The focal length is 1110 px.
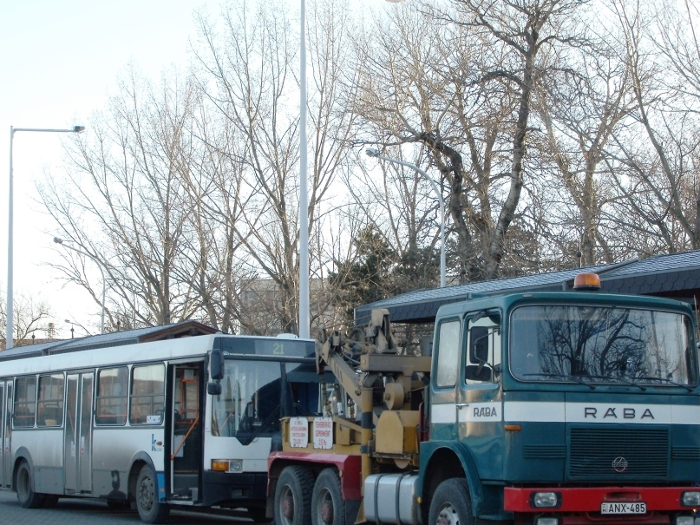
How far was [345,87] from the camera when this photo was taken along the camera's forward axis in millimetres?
34926

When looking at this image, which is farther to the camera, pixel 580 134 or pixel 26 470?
pixel 580 134

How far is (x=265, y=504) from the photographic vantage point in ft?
54.8

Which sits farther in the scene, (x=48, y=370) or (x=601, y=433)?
(x=48, y=370)

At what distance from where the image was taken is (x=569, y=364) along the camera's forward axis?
34.2 ft

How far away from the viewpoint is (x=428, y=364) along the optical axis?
12698 millimetres

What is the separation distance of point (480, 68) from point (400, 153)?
4.78m

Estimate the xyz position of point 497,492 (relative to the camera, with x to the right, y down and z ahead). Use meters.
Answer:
(1.38, 2.16, 10.40)

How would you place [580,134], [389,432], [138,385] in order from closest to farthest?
[389,432], [138,385], [580,134]

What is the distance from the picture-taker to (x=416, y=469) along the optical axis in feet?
39.3

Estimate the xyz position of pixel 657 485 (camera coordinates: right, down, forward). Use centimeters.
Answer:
(293, 213, 1057)

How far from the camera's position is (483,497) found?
10.3 metres

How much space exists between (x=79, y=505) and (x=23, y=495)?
1708mm

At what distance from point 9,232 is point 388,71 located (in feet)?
45.2

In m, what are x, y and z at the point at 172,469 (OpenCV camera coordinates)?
(-2.81, 3.26, 17.61)

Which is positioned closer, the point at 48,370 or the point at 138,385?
the point at 138,385

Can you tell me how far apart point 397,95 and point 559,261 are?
8.71 metres

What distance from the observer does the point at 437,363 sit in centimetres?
1164

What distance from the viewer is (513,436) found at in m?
10.1

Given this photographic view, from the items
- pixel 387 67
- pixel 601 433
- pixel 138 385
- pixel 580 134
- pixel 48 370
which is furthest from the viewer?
pixel 387 67

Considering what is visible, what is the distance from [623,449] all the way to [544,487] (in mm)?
883

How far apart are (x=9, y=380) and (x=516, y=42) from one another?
18.5 metres

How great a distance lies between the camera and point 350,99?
34.8m
